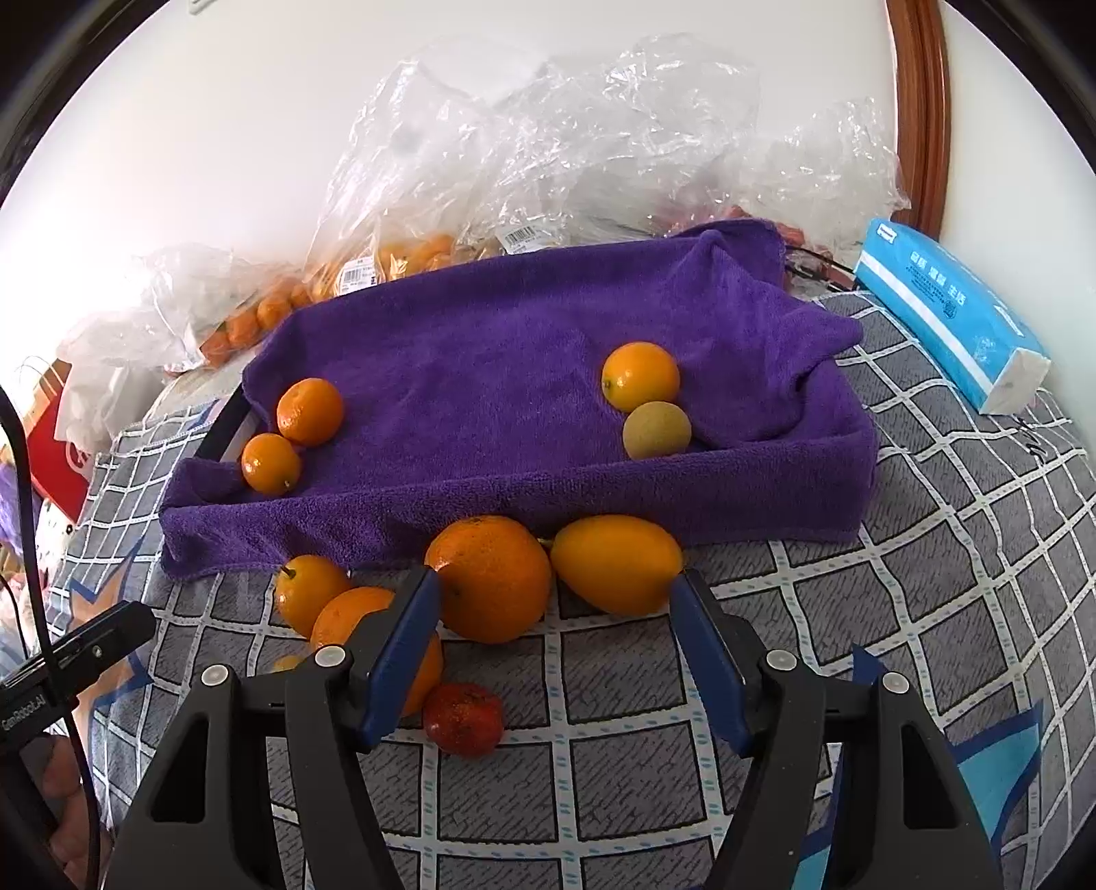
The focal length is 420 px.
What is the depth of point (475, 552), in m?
0.12
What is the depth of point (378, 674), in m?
0.07
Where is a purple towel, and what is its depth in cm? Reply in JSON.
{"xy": [466, 375], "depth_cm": 23.0}
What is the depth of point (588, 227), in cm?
28.6
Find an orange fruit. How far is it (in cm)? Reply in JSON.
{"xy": [492, 567], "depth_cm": 11.9}
